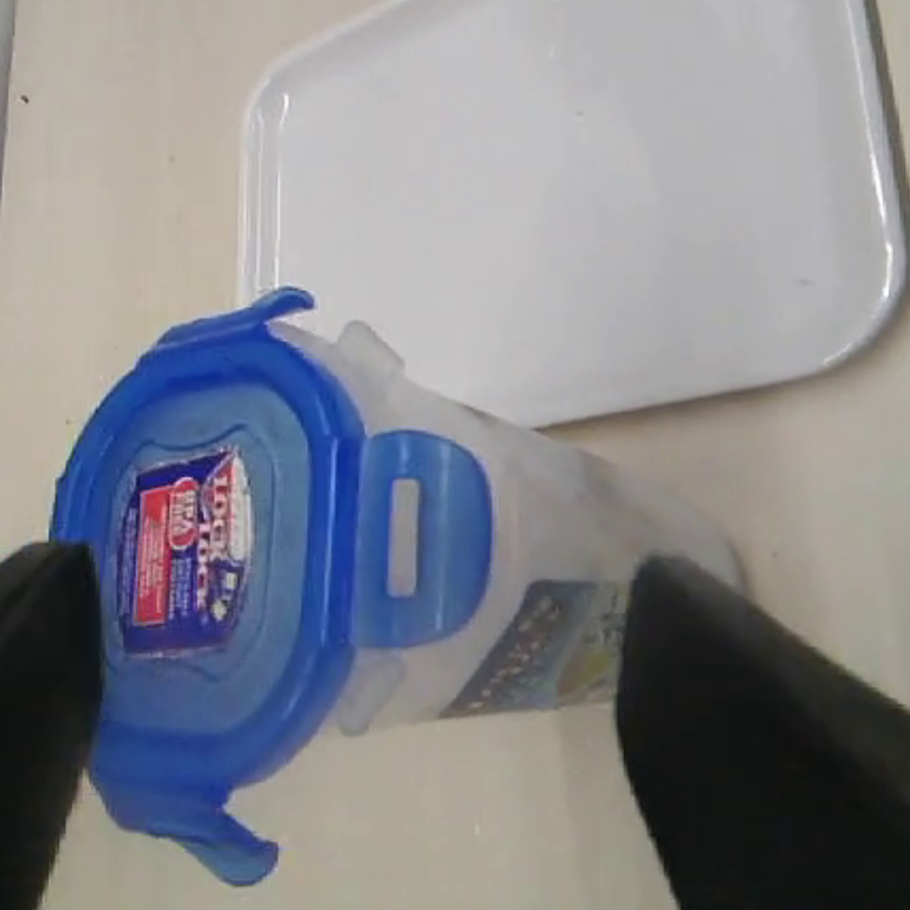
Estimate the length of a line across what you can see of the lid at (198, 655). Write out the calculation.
Physical span: about 8.7 cm
Edges: (189, 847), (214, 319)
Span in the image = sqrt((214 - 189)^2 + (847 - 319)^2) = 529 px
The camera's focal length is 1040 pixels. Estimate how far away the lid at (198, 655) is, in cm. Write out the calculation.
Distance from the camera = focal length * physical span / span in the image = 1040 * 8.7 / 529 = 17.1 cm
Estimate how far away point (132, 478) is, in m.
0.192
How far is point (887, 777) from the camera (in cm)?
7.5
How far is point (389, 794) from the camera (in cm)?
36.5
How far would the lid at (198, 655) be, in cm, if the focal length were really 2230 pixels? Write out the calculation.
Distance from the camera = focal length * physical span / span in the image = 2230 * 8.7 / 529 = 36.7 cm
